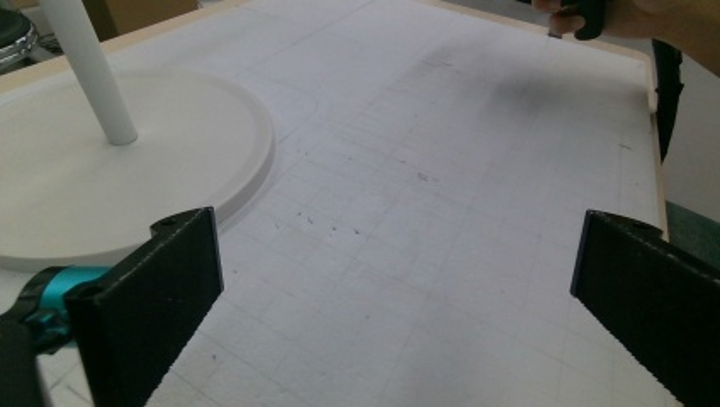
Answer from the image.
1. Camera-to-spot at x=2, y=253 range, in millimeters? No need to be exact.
190
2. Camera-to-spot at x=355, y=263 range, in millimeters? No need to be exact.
217
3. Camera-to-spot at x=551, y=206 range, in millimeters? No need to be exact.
269
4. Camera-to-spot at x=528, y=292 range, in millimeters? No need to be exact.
213
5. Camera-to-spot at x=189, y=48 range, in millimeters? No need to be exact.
398
